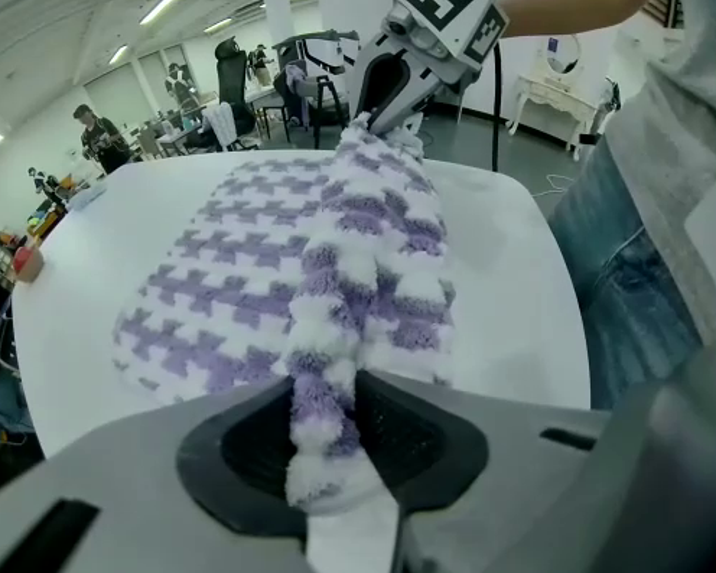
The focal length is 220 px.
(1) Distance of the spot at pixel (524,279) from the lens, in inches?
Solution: Roughly 7.5 inches from the viewpoint.
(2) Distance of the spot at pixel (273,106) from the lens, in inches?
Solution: Roughly 68.8 inches from the viewpoint.
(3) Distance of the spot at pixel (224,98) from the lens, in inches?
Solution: Roughly 49.5 inches from the viewpoint.
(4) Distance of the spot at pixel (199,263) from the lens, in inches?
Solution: Roughly 7.5 inches from the viewpoint.
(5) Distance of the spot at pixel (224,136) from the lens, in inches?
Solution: Roughly 48.4 inches from the viewpoint.
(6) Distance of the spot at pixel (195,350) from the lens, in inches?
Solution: Roughly 5.7 inches from the viewpoint.
